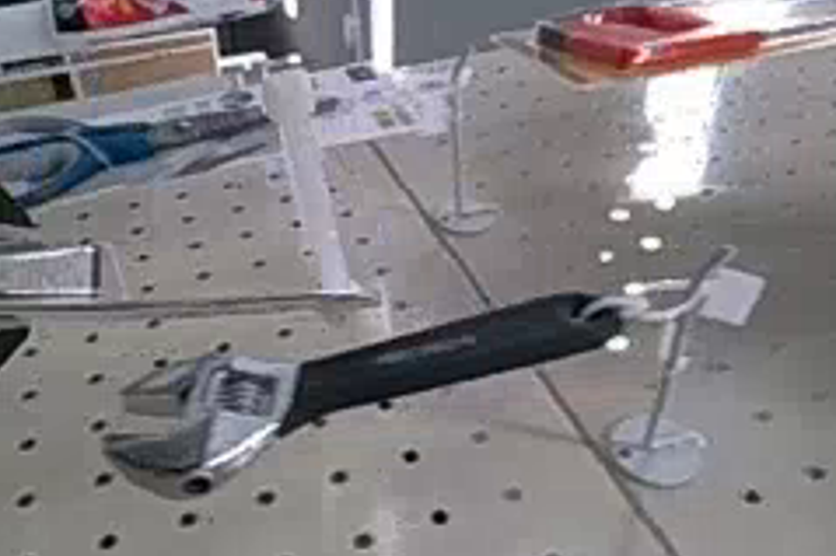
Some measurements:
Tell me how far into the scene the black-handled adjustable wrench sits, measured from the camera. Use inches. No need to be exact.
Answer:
8
